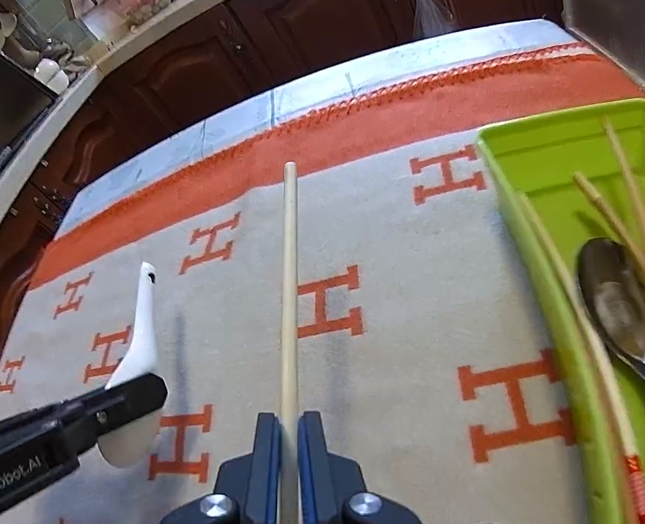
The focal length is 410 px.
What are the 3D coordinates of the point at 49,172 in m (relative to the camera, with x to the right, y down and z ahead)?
(-0.498, -0.184, 0.626)

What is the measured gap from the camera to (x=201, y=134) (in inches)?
17.49

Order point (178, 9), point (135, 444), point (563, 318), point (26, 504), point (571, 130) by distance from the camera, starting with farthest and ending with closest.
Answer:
1. point (178, 9)
2. point (26, 504)
3. point (571, 130)
4. point (135, 444)
5. point (563, 318)

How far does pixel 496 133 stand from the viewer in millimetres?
190

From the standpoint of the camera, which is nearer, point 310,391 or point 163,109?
point 310,391

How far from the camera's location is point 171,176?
0.40 m

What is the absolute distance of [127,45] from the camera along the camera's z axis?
0.78 meters

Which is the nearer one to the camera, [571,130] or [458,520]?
[458,520]

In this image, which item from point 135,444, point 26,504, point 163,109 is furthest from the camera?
point 163,109

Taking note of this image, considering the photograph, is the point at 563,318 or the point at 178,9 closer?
the point at 563,318

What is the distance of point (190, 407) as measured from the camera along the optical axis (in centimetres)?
21.2

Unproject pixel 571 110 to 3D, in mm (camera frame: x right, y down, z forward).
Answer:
(132, -84, 178)

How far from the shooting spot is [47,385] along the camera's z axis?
282mm

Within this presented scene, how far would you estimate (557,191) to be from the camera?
20.3cm

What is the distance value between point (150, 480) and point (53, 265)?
13.50 inches

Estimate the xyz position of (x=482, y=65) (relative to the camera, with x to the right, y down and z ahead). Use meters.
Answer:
(0.144, -0.178, 0.316)

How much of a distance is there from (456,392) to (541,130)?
0.14 metres

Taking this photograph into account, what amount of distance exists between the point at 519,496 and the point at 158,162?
474mm

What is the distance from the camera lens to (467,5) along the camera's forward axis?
2.494ft

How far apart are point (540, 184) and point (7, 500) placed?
274 millimetres

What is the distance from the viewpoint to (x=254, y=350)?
8.68 inches

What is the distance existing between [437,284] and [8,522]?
1.201 feet

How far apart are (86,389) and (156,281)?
0.329 feet
